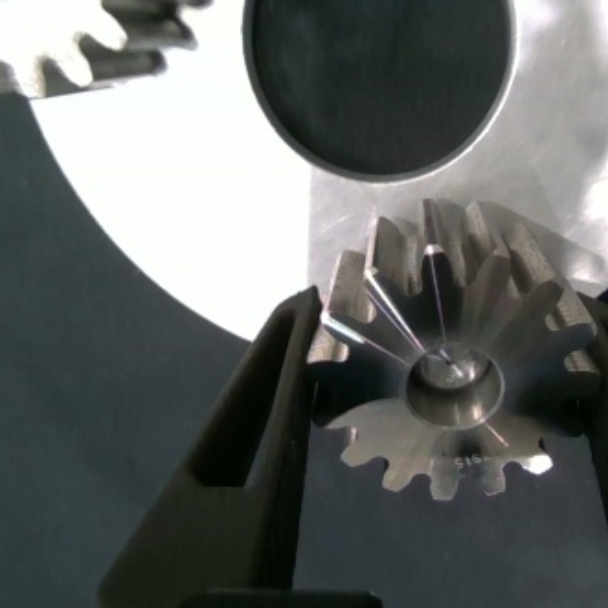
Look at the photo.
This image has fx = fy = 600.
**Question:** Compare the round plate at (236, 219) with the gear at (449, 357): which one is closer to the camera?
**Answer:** the gear

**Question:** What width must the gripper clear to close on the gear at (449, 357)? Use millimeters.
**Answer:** 47mm

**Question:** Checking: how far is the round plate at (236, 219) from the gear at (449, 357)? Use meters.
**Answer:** 0.060m

